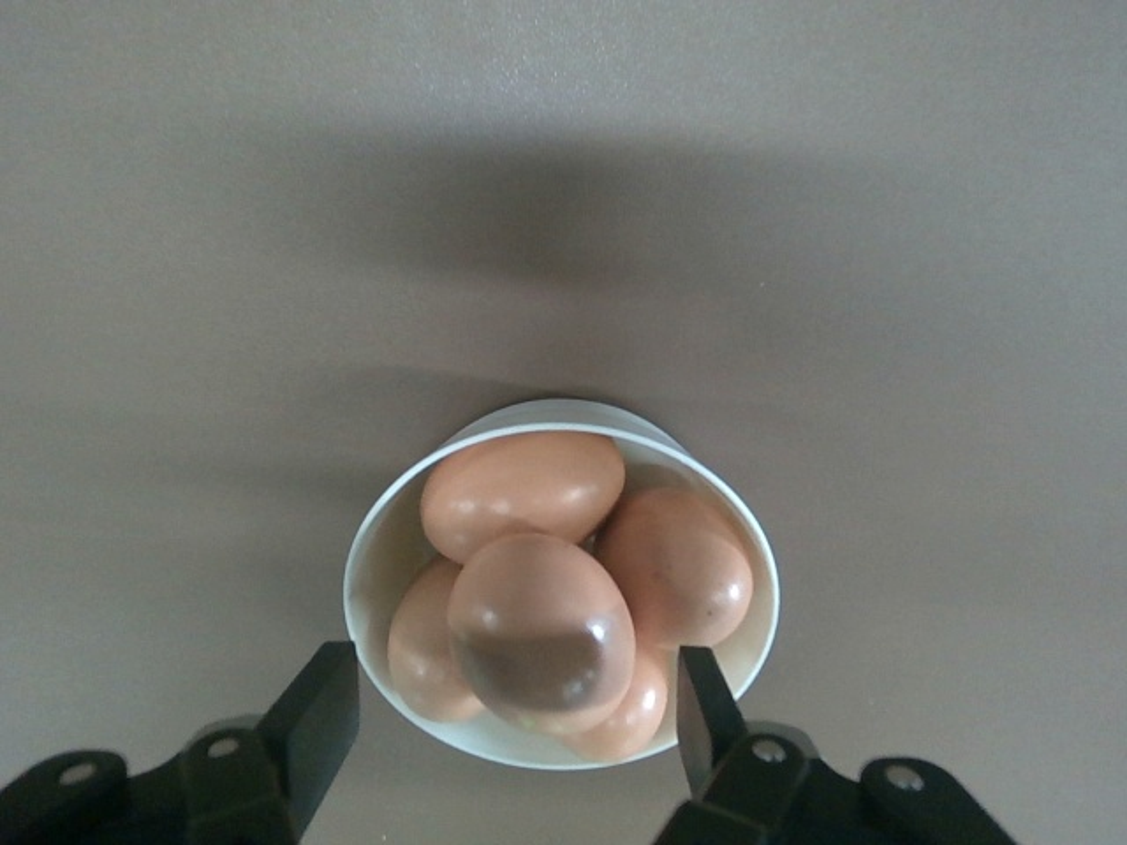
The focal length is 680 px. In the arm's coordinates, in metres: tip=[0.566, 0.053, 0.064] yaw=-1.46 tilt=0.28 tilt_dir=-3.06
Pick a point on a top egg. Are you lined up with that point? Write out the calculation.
Top egg: pixel (536, 631)
Where the gripper would land: (523, 673)
Offset right in the picture ≈ 0.004 m
Offset up in the picture ≈ 0.018 m
Picture right, in the arm's axes = (cos(yaw), sin(yaw)) = (cos(-1.46), sin(-1.46)) = (0.111, -0.994)
Picture up, in the arm's axes = (-sin(yaw), cos(yaw)) = (0.994, 0.111)
Move = offset right × picture right + offset up × picture up = 0.004 × (0.111, -0.994) + 0.018 × (0.994, 0.111) = (0.018, -0.002) m
Goal = tip + move = (0.566, 0.053) + (0.018, -0.002) = (0.584, 0.051) m
Length of the move = √(0.018² + (-0.002)²) = 0.018 m
Lined up (within 0.02 m)? 0.018 < 0.02, so yes
